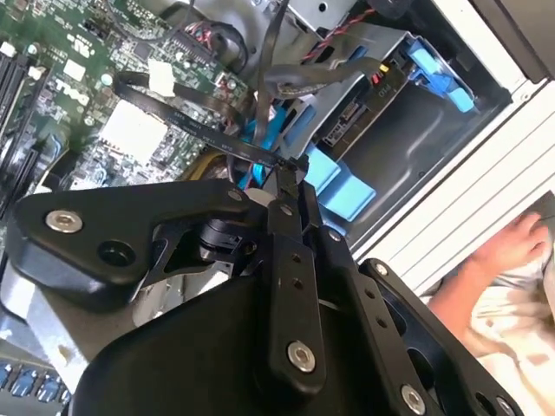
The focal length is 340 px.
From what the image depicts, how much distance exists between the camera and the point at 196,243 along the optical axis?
0.345 ft

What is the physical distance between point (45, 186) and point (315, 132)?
204mm

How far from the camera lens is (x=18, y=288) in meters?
0.067

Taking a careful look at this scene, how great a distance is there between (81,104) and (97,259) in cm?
27.5

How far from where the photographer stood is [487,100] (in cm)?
18.8

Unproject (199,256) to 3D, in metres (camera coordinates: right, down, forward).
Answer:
(-0.024, 0.015, 0.105)

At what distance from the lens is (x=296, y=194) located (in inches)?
5.49

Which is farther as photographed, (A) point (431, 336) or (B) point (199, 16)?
(B) point (199, 16)

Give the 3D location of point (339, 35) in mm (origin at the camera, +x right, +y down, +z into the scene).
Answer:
(43, -118, 233)

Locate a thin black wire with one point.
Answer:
(195, 130)

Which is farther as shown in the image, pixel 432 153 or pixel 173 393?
pixel 432 153

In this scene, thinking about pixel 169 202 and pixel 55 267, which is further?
pixel 169 202

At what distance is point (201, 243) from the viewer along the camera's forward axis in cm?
10.6

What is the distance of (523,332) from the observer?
2.244ft

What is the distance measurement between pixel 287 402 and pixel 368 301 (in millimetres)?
37

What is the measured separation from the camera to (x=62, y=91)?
280 millimetres

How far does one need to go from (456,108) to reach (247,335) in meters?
0.204

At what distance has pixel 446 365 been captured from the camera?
8.7cm
